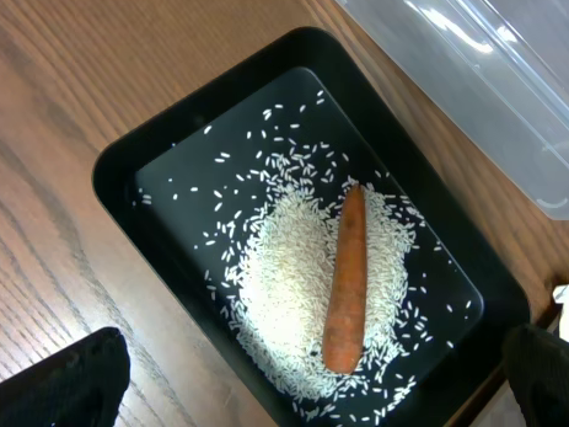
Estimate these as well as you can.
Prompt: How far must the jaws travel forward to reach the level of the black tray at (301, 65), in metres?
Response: 0.250 m.

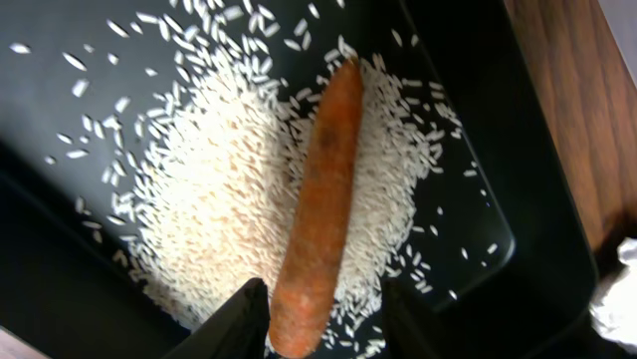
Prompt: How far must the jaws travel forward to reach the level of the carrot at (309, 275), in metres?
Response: 0.030 m.

